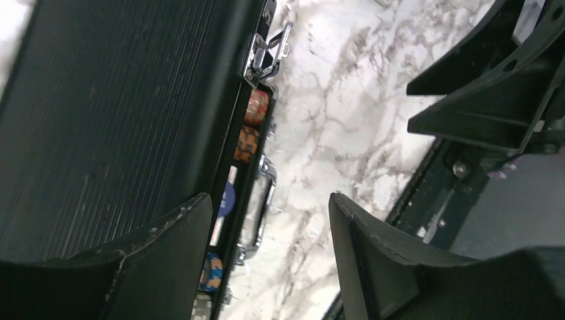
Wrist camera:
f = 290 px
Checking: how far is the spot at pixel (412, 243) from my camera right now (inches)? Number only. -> 3.3
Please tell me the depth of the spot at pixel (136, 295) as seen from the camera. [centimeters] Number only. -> 7.2
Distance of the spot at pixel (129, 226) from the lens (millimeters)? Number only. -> 135
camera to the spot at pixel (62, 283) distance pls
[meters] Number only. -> 0.048
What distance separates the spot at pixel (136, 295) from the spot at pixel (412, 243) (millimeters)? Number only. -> 77
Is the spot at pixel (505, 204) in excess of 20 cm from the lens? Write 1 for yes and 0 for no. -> 1
